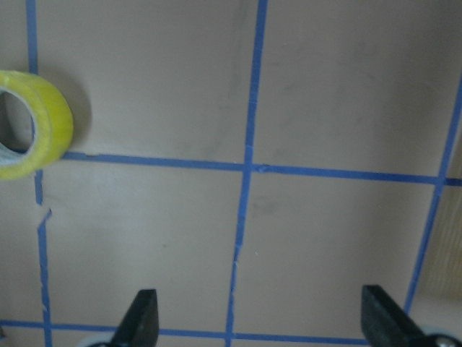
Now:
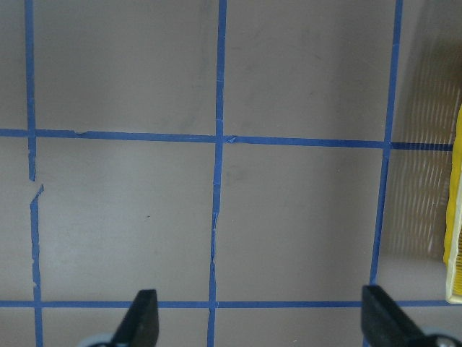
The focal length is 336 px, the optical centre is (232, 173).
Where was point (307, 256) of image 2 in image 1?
[335, 293]
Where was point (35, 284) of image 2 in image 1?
[44, 307]
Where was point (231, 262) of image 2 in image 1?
[252, 295]
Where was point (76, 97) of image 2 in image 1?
[85, 115]
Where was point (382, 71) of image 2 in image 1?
[447, 97]
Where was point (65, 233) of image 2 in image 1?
[75, 259]
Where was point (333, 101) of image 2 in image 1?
[384, 129]
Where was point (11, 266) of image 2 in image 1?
[20, 288]
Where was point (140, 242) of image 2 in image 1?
[155, 272]
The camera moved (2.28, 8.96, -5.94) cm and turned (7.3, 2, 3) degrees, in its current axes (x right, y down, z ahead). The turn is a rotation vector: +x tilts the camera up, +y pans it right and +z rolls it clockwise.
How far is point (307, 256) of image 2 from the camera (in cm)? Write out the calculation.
Same point in image 1: (335, 293)
Lens distortion: small
Corrected for the turn = (335, 293) rotated by (-7.3, -2, -3) degrees = (335, 337)
Disparity in y = 337 − 256 = 81 px
Pixels from centre = 337 − 173 = 164 px
Depth = (focal length × move down − pixels from centre × move ahead) ÷ disparity = (336 × 8.96 − 164 × (-5.94)) ÷ 81 = (3010.56 − (-974.16)) ÷ 81 = 3984.72 ÷ 81 = 49.2 cm
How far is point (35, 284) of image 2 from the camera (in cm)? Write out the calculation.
Same point in image 1: (44, 307)
Lens distortion: small
Corrected for the turn = (44, 307) rotated by (-7.3, -2, -3) degrees = (24, 374)
Disparity in y = 374 − 284 = 90 px
Pixels from centre = 374 − 173 = 201 px
Depth = (focal length × move down − pixels from centre × move ahead) ÷ disparity = (336 × 8.96 − 201 × (-5.94)) ÷ 90 = (3010.56 − (-1193.94)) ÷ 90 = 4204.5 ÷ 90 = 46.7 cm
